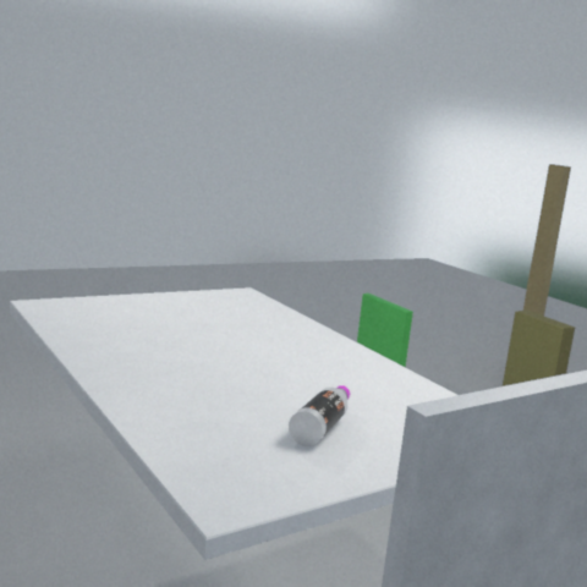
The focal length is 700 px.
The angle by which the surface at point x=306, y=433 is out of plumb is 0°.
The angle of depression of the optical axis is 14°.
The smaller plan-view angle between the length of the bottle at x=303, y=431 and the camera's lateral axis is 66°.
